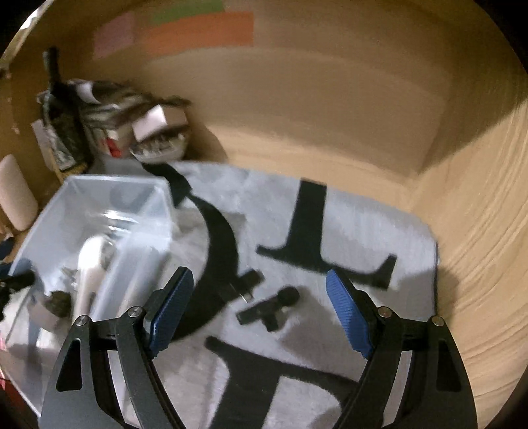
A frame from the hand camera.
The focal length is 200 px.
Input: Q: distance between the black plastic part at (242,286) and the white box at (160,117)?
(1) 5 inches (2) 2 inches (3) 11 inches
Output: 3
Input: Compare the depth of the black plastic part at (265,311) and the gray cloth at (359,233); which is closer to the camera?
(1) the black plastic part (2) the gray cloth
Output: 1
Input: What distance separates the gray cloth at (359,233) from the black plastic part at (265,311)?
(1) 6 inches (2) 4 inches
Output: 1
